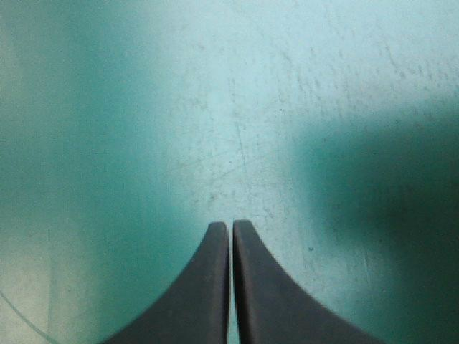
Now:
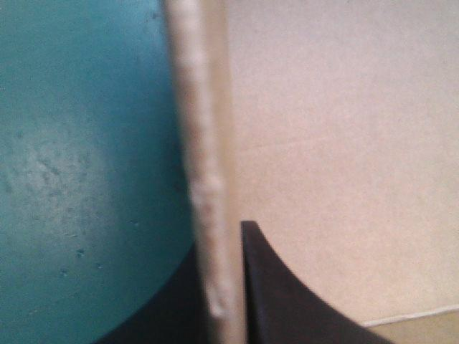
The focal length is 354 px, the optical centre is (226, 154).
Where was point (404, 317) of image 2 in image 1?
out of view
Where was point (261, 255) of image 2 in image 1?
on the gripper
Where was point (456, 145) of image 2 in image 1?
out of view
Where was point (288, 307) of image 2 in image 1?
on the gripper
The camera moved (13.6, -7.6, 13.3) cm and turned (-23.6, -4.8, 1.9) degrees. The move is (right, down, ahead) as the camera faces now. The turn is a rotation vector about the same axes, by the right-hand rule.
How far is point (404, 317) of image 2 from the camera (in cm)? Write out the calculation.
Match in image 1: out of view, so can't triangulate
Depth by eye ≈ 17.8 cm
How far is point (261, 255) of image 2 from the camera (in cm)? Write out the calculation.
Match in image 1: it moves with the camera, so can't triangulate
Depth by eye ≈ 9.2 cm
